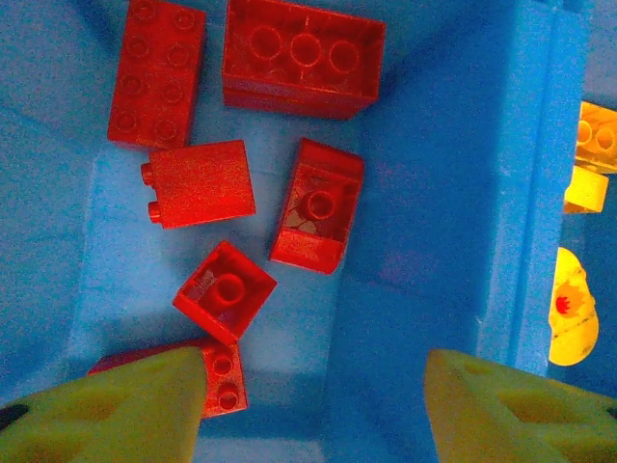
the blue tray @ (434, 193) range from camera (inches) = 5
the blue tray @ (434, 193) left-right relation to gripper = right
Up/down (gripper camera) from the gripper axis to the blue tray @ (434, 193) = up
